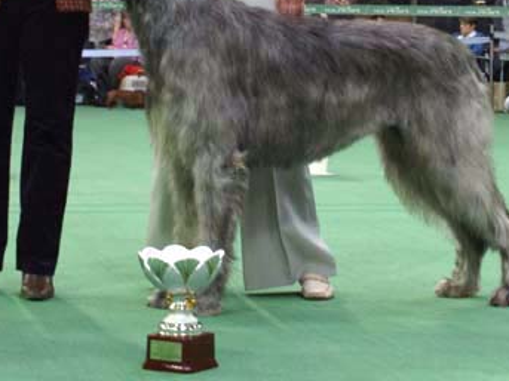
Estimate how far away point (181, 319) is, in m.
3.531
